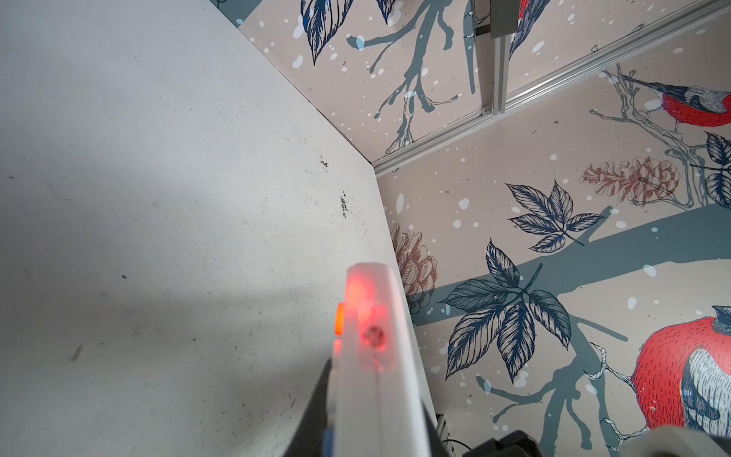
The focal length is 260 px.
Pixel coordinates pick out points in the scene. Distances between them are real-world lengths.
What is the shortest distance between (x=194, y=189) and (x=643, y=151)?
0.907 m

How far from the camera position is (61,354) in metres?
0.145

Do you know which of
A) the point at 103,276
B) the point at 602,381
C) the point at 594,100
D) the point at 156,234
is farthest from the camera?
the point at 594,100

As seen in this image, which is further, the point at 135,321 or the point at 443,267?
the point at 443,267

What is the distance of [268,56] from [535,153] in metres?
0.703

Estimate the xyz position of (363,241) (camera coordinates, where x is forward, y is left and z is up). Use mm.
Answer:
(590, 5, -27)

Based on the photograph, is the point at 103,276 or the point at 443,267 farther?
the point at 443,267

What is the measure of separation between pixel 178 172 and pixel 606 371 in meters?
0.854

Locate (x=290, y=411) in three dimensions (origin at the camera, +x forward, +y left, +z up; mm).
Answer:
(271, 78, -176)

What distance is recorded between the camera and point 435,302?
76.9 centimetres

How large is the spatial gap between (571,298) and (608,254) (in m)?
0.125

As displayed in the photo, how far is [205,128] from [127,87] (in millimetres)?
70

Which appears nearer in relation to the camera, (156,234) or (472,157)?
(156,234)

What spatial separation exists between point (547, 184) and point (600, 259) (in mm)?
204

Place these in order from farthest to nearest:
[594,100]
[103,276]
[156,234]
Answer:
1. [594,100]
2. [156,234]
3. [103,276]

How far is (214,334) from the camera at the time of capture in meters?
0.225

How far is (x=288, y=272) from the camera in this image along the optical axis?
1.093ft

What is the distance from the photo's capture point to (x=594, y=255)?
0.617 m

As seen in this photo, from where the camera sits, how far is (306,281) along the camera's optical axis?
1.180ft

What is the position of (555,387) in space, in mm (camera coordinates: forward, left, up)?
(616, -444, -347)

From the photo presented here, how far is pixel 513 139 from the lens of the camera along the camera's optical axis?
0.746m

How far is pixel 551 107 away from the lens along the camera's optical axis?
0.717 meters

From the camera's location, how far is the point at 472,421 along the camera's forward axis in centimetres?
68.3
